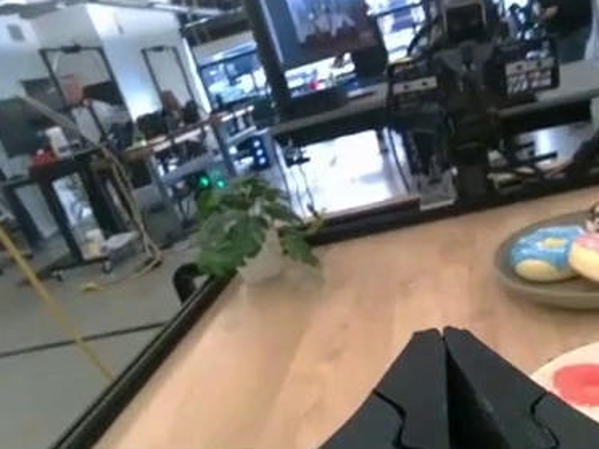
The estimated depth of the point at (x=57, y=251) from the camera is 4.821 m.
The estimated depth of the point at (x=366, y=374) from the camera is 0.452 m.
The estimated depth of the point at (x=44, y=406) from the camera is 2.628 m.
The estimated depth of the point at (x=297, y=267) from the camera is 0.757 m.
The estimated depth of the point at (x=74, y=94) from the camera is 4.717 m.
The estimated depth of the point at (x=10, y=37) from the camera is 4.656 m.
